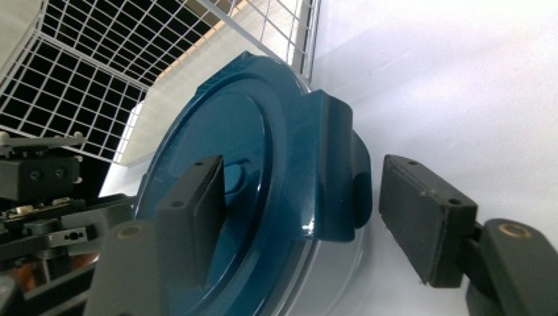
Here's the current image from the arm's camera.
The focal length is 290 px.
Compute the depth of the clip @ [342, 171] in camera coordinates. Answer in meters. 0.076 m
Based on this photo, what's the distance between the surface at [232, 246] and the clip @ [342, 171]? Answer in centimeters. 3.8 cm
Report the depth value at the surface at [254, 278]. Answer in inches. 2.8 in
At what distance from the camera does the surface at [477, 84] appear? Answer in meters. 0.125 m
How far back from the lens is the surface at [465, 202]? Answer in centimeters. 6.5 cm
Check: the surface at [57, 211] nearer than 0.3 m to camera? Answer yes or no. yes
